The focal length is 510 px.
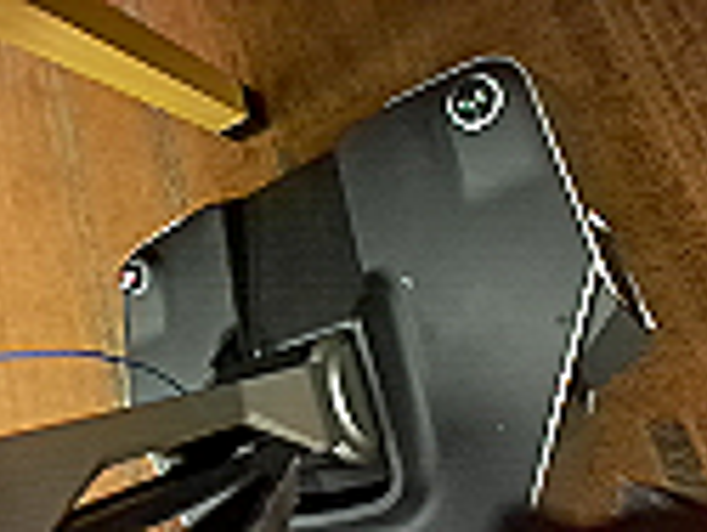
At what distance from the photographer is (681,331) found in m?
0.642

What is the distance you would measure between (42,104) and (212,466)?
55.79 inches

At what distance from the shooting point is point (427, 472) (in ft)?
1.519

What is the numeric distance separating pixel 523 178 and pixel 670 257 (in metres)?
0.323

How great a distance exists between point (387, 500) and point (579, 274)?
0.864 ft

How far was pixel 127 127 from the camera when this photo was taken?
4.046 ft

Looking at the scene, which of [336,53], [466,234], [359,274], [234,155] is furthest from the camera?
[234,155]

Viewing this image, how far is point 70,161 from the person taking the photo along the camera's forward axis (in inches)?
53.11

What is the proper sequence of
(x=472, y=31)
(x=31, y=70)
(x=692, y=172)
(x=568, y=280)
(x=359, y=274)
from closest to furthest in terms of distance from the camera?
(x=568, y=280) → (x=359, y=274) → (x=692, y=172) → (x=472, y=31) → (x=31, y=70)

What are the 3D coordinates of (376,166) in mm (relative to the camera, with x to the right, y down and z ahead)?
(25, -108, 559)

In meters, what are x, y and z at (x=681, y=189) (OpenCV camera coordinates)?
(0.428, -0.100, 0.646)

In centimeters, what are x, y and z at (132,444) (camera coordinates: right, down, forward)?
(-12.5, 10.2, 29.8)

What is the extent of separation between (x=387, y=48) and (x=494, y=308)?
589 millimetres

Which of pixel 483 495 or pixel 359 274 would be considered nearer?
pixel 483 495

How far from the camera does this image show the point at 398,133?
548 mm

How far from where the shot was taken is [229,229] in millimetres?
686

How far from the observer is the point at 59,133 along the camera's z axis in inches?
54.29

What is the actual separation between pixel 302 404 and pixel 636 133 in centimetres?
57.7

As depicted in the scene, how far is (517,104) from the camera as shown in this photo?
1.583 feet

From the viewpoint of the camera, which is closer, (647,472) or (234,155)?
(647,472)

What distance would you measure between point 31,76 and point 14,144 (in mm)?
196

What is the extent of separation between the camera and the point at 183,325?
0.690 meters
